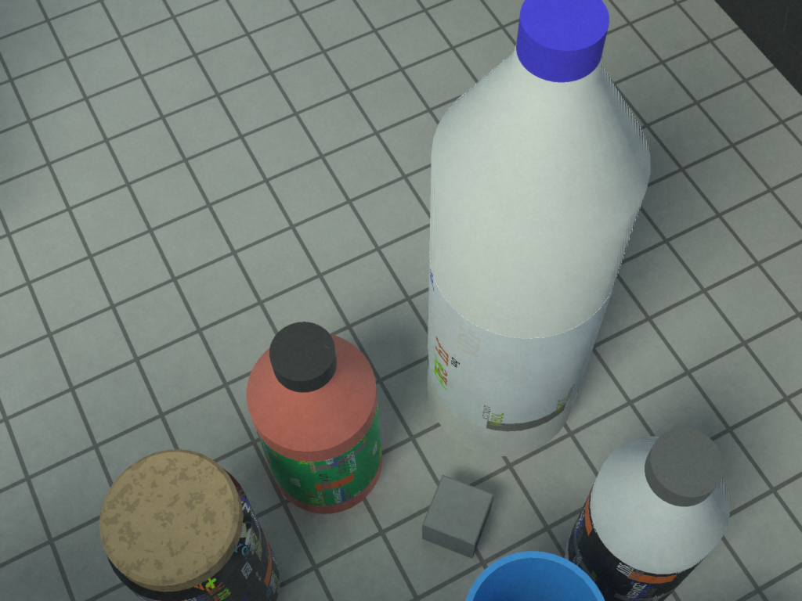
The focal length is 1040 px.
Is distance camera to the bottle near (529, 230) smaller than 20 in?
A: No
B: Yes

B

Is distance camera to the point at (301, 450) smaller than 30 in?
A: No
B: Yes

B

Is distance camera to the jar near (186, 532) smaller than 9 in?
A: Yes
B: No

B

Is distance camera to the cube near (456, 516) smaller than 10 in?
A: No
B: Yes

A

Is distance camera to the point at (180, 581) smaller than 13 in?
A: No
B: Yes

A

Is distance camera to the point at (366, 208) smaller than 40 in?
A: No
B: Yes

B

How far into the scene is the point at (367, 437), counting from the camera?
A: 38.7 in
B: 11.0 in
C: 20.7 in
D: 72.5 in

C

